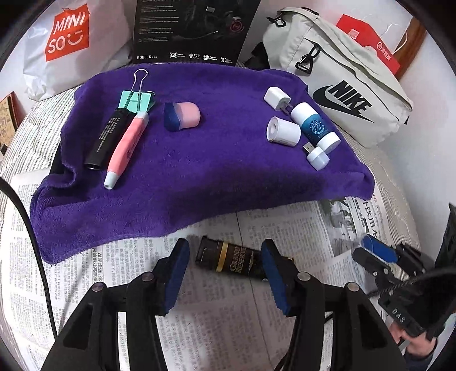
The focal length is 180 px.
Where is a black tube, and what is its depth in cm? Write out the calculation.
Location: (231, 261)
Endpoints: (229, 274), (237, 244)
Size in the image = √((237 - 229)² + (274 - 244)²) = 31 px
Physical size ≈ 2.2 cm
Depth = focal length × physical size / size in the image = 180 × 2.2 / 31 = 12.8 cm
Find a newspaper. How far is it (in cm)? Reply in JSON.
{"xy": [120, 274], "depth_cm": 10.2}
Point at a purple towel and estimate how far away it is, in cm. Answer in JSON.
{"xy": [199, 160], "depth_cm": 15.7}
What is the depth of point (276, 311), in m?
0.115
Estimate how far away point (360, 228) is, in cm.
17.8
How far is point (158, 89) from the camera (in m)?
0.190
